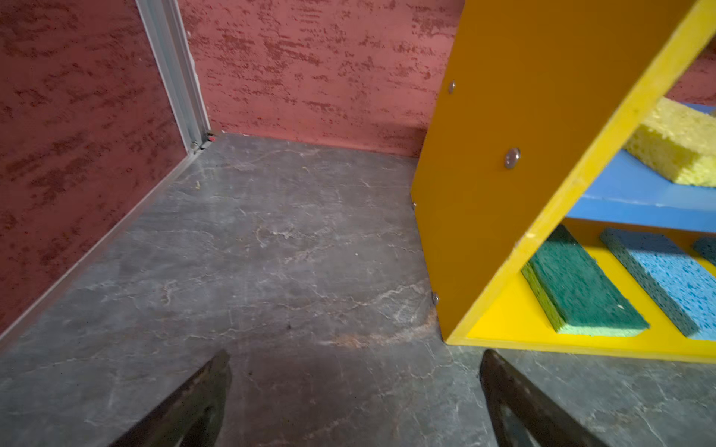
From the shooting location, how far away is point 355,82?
0.39 metres

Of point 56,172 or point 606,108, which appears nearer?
point 606,108

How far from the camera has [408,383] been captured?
183 millimetres

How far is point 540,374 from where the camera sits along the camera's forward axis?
198 millimetres

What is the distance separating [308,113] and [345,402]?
389 mm

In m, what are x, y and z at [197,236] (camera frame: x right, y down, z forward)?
(-0.162, 0.014, 0.258)

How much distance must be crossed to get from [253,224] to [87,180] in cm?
18.9

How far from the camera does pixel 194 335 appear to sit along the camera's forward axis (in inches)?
7.52

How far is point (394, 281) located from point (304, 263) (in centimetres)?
9.0

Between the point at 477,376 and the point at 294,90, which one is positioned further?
the point at 294,90

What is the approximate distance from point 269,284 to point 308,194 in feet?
0.43

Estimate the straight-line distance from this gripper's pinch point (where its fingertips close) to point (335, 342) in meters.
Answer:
0.11

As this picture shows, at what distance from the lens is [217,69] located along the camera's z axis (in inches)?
15.36

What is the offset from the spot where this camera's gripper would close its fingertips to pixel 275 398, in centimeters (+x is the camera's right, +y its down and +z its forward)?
(-5.3, 5.9, 7.4)

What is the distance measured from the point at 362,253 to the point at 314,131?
10.48 inches

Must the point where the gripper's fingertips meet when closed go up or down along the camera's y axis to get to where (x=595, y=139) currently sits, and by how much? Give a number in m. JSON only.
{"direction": "up", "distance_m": 0.080}

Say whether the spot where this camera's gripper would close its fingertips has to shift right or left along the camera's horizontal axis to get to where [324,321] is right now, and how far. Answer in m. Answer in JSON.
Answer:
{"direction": "left", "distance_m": 0.025}

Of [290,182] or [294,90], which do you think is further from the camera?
[294,90]

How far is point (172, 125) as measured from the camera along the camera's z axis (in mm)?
401

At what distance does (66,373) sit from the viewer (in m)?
0.17

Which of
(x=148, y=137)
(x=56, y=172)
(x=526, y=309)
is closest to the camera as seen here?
(x=526, y=309)

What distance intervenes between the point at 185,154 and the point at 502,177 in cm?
48.6

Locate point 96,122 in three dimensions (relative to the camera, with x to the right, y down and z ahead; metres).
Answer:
(-0.289, -0.104, 0.280)

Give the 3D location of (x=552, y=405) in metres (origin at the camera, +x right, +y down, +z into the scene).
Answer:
(0.052, 0.045, 0.067)

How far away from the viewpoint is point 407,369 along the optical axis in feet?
0.62

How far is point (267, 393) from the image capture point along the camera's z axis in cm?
17.0

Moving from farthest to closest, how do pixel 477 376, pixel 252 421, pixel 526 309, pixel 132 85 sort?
1. pixel 132 85
2. pixel 526 309
3. pixel 477 376
4. pixel 252 421
